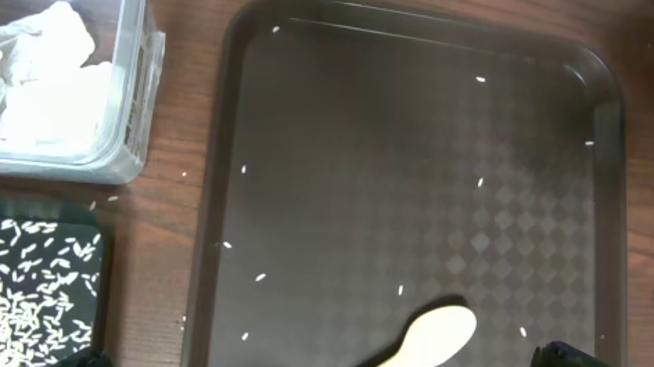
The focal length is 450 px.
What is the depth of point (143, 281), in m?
0.287
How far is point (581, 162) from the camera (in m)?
0.343
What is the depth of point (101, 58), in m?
0.292
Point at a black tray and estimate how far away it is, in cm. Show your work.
Pixel: (420, 126)
Edges: (201, 221), (624, 274)
Size in pixels = √((624 − 201)² + (274 − 221)²) = 426 px
True size ≈ 30.4 cm
Distance from the camera = focal length × true size / size in pixels = 450 × 30.4 / 426 = 32.1 cm
